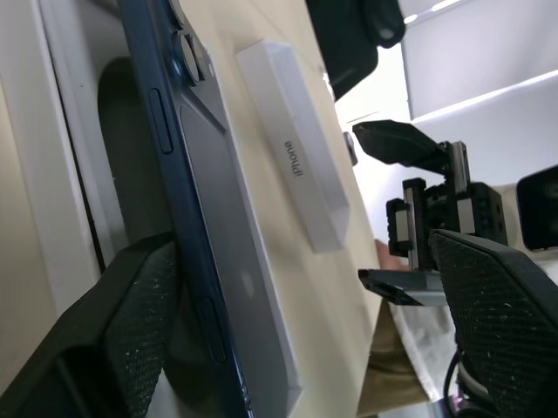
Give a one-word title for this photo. Unboxing
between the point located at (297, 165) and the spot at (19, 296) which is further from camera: the point located at (297, 165)
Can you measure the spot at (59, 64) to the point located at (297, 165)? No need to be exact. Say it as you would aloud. twenty-two centimetres
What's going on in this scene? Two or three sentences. A dark blue phone is held upright near black gripper fingers, beside an open tray or box. A white box sits on a pale tabletop. Other black robotic or mechanical parts are visible on the right.
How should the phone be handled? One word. Gently
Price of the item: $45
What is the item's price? The item's price is $45.
